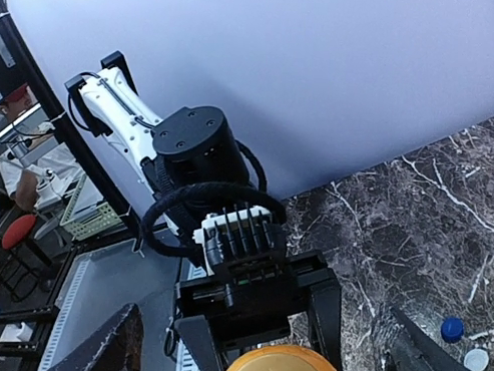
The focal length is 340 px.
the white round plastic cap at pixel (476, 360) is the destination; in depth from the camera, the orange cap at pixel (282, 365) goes farther
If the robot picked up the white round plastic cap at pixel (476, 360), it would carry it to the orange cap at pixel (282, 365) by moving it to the left in the frame.
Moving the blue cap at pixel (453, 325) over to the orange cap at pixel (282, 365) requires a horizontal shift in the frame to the left.
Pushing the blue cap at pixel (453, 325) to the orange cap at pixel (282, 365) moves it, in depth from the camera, closer
